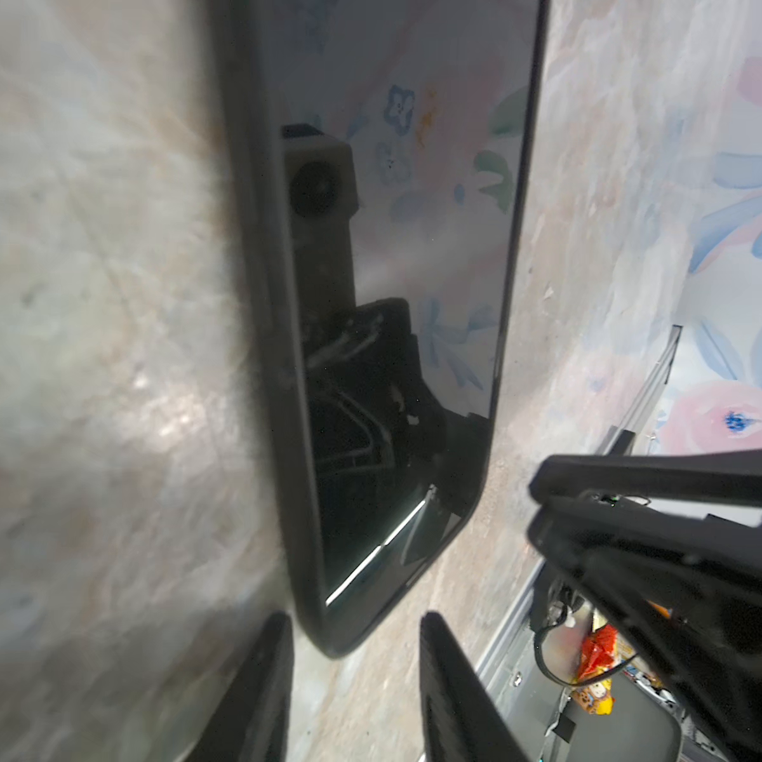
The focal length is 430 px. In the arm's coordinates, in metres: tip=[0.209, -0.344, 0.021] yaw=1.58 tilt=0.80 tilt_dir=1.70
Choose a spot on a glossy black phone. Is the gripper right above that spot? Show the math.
Glossy black phone: pixel (380, 99)
Where the gripper would land: (338, 625)
Offset right in the image ≈ 0.010 m
Offset up in the image ≈ 0.097 m
Image right, in the arm's axes = (cos(yaw), sin(yaw)) = (cos(1.58), sin(1.58)) = (-0.009, 1.000)
Image up, in the arm's axes = (-sin(yaw), cos(yaw)) = (-1.000, -0.009)
Move = offset right × image right + offset up × image up = 0.010 × (-0.009, 1.000) + 0.097 × (-1.000, -0.009) = (-0.097, 0.009) m
Target = tip + move = (0.209, -0.344) + (-0.097, 0.009) = (0.112, -0.335) m
Distance to move = √((-0.097)² + 0.009²) = 0.097 m
Lined up (within 0.02 m)? 0.097 ≥ 0.02, so no
